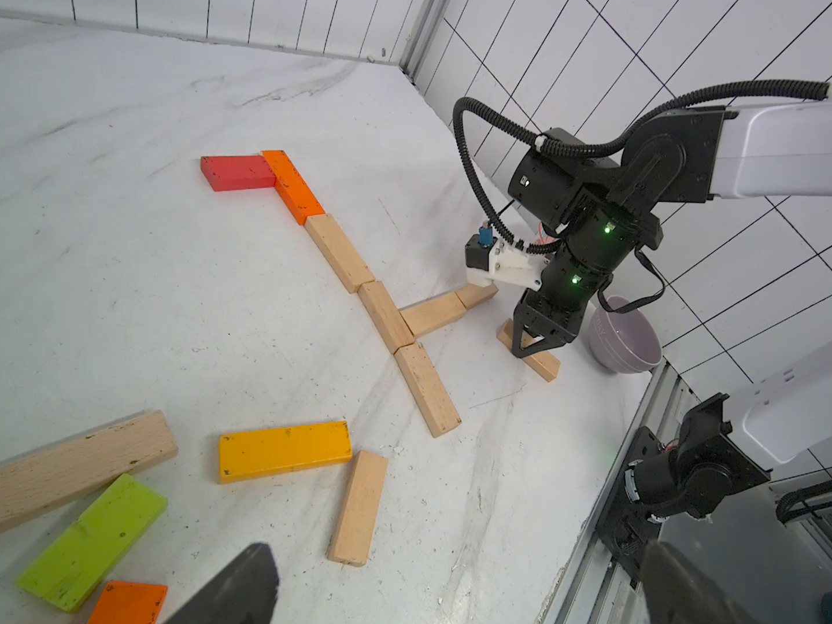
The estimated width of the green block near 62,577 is 3.1 cm.
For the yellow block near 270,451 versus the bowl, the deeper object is the bowl.
